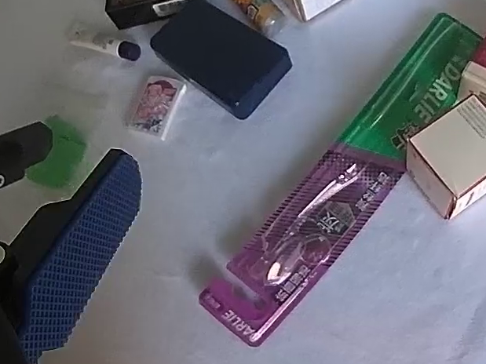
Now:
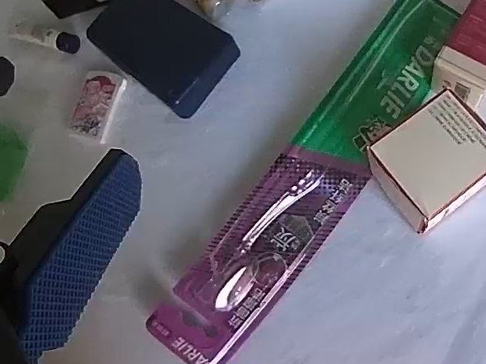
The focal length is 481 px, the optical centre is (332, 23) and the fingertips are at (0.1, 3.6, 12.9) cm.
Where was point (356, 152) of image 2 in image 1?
[393, 150]
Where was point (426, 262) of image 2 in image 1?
[451, 245]
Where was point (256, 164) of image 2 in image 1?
[305, 158]
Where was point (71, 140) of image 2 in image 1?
[130, 137]
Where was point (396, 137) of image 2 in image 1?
[430, 132]
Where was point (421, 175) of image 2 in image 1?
[450, 162]
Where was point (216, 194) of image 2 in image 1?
[267, 185]
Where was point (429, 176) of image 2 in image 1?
[457, 164]
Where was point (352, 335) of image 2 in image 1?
[385, 308]
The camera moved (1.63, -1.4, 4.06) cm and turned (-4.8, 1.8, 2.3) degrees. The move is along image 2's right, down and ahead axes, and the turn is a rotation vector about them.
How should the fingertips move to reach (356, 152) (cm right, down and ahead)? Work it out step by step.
In image 1: (393, 150)
Lens distortion: small
With the camera's turn undone = (393, 150) rotated by (4.8, -1.8, -2.3) degrees = (381, 105)
Shift in y = 105 - 152 = -47 px
Pixels from centre = 105 - 23 = 82 px
Depth = (focal length * move down - pixels from centre * move ahead) / shift = (481 * (-1.4) - 82 * 4.06) / (-47) = (-673.4 - 332.92) / (-47) = -1006.32 / (-47) = 21.4 cm
Right of the camera = (x - centre x) * depth / focal length = (356 - 332) * 21.4 / 481 = 1.1 cm
Down from the camera = (y - centre y) * depth / focal length = (152 - 23) * 21.4 / 481 = 5.7 cm
From the fingertips = (right, down, depth) - fingertips = (1.1, 5.7, 21.4) - (0.1, 3.6, 12.9) = (1.0, 2.1, 8.5) cm
Between the fingers? no
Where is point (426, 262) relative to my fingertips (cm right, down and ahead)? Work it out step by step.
In image 1: (451, 245)
Lens distortion: significant, but it mostly cancels in the depth
With the camera's turn undone = (451, 245) rotated by (4.8, -1.8, -2.3) degrees = (439, 192)
Shift in y = 192 - 262 = -70 px
Pixels from centre = 192 - 23 = 169 px
Depth = (focal length * move down - pixels from centre * move ahead) / shift = (481 * (-1.4) - 169 * 4.06) / (-70) = (-673.4 - 686.14) / (-70) = -1359.54 / (-70) = 19.4 cm
Right of the camera ≈ 4.2 cm
Down from the camera ≈ 10.7 cm
From the fingertips = (right, down, depth) - fingertips = (4.2, 10.7, 19.4) - (0.1, 3.6, 12.9) = (4.1, 7.1, 6.5) cm
Between the fingers? no
